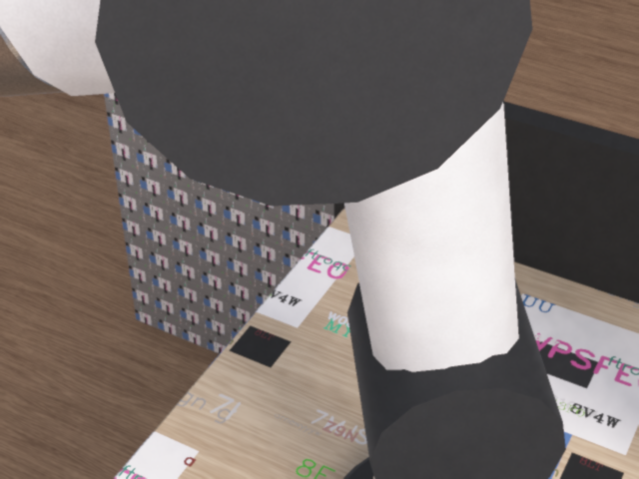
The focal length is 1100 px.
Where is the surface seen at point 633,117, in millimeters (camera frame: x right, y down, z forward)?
(699, -272, 2446)

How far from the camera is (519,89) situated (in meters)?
2.533

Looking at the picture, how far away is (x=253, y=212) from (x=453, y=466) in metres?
1.129

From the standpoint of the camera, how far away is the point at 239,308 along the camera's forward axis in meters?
1.776

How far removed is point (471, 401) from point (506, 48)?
27.7 cm

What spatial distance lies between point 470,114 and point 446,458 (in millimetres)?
297

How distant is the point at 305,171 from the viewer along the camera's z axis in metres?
0.256

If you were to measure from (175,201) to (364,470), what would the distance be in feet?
3.569

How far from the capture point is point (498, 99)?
0.812 feet

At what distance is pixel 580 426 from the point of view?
73.1 cm

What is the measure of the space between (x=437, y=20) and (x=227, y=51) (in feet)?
0.149

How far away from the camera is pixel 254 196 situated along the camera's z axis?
0.850 ft

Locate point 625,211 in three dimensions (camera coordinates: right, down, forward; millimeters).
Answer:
(218, -20, 781)

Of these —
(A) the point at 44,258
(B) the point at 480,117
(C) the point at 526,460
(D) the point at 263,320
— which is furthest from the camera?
(A) the point at 44,258

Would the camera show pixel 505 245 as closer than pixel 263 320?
Yes

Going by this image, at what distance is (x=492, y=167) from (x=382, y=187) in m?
0.187

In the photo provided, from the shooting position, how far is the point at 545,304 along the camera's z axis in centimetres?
82.2

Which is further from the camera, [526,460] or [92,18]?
[526,460]

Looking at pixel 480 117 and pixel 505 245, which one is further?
pixel 505 245

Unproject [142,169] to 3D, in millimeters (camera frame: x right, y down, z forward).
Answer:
(-273, -109, 1693)

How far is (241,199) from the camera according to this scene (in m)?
1.623

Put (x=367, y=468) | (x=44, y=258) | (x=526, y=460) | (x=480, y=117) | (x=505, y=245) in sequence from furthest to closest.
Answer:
(x=44, y=258), (x=367, y=468), (x=526, y=460), (x=505, y=245), (x=480, y=117)

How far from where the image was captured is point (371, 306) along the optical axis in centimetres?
49.7
